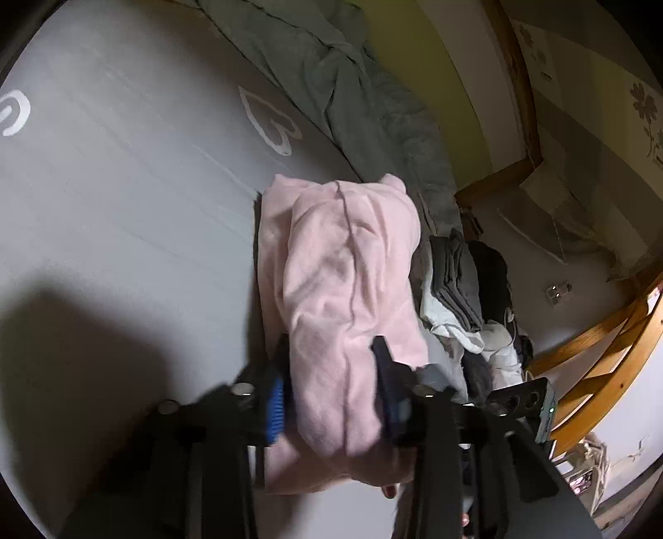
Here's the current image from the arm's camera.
In this image, which is closer: the spot at pixel 214,401 or the spot at pixel 418,194? -> spot at pixel 214,401
From the camera, how far is the spot at pixel 148,362, in centimeters? Leave out the unit. -> 6.4
Tell me whether the spot at pixel 267,407 is closer to the camera than the spot at pixel 370,276. (Y/N) -> Y
Which is nearest the camera out of the spot at pixel 355,195 and the spot at pixel 213,364? -> spot at pixel 213,364
what is distance between the spot at pixel 148,362 and the spot at pixel 267,407
Measure in centimeters. Leave out the unit. -> 4.2
The spot at pixel 213,364 to the spot at pixel 418,194, how far, in centimeters? Leave out the unit. -> 67.2
